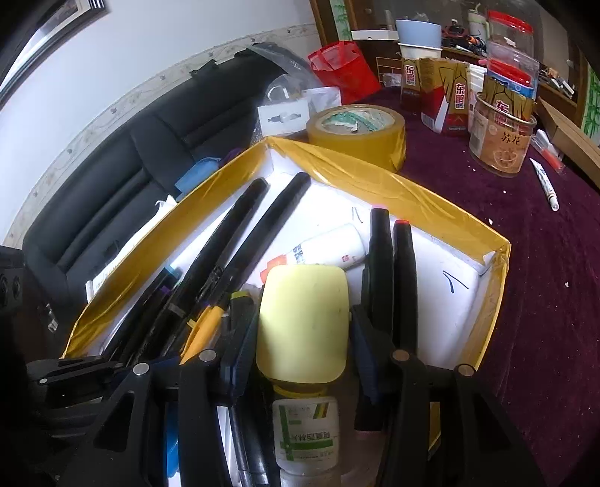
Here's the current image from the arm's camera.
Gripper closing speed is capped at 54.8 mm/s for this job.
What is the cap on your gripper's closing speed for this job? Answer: My gripper's closing speed is capped at 54.8 mm/s.
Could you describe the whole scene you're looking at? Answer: An open box edged with gold tape sits on a table with a dark purple cloth, holding black pens, a white bottle and other small items. Behind it are a roll of tape, a red bag and some stacked containers. A dark sofa stands against a pale wall on the left, and black gripper parts show at the bottom of the view.
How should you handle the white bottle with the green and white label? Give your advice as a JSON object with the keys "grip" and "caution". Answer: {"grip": "close gently around the sides of the bottle", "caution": "avoid squeezing hard and keep clear of the pens packed around it"}
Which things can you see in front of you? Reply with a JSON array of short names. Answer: ["open box edged with gold tape", "black pens or markers", "pale yellow rounded object", "white bottle with a green and white label", "white tube with an orange end", "roll of tape", "red bag", "stacked containers", "dark sofa", "dark purple tablecloth"]
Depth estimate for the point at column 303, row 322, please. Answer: Around 105 millimeters.
